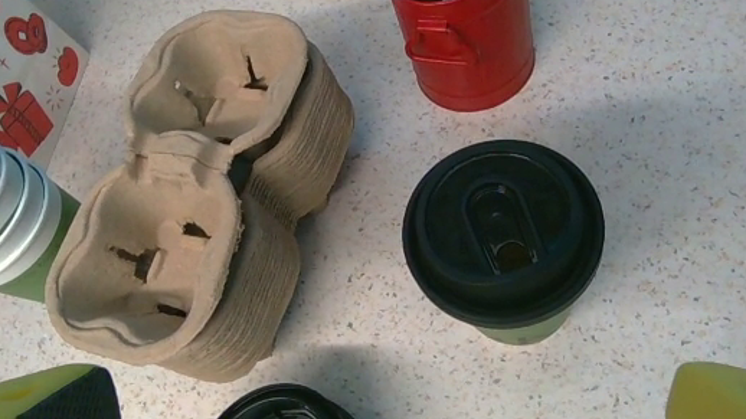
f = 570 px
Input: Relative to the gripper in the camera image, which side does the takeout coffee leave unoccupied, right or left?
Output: left
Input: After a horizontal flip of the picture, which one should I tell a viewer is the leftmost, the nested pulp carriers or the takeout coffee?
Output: the takeout coffee
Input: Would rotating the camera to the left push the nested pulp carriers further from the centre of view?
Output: no
